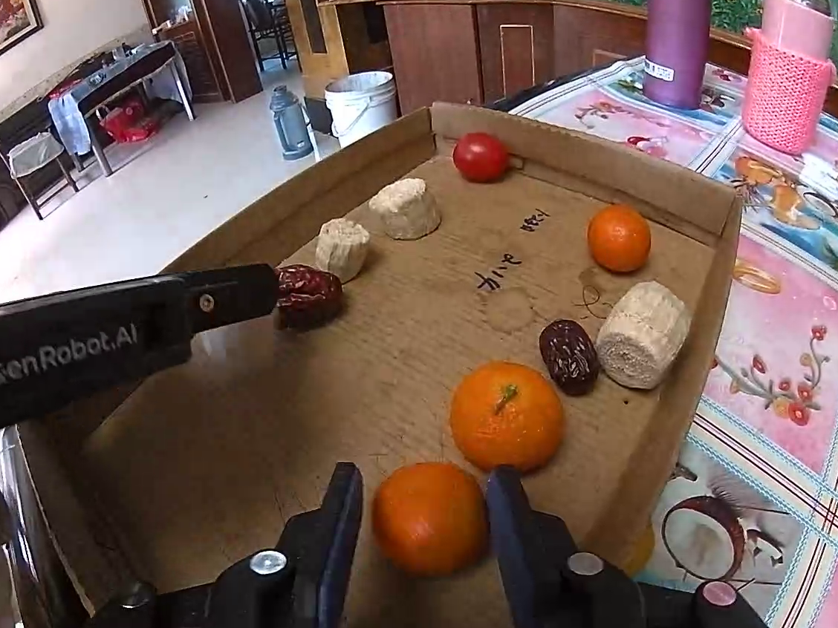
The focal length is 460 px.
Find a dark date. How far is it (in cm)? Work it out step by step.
Pixel: (566, 349)
Opposite edges: (554, 321), (586, 393)
Size in pixels = sqrt((586 - 554)^2 + (393 - 321)^2) = 79 px
Actual size ≈ 2.9 cm
Depth = focal length * actual size / size in pixels = 460 * 2.9 / 79 = 16.9 cm
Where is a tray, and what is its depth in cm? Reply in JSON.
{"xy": [161, 482], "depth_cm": 15.6}
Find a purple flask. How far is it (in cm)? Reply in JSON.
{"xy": [673, 50], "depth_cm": 30.5}
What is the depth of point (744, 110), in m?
0.300
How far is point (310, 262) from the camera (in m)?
0.230
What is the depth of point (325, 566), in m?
0.078
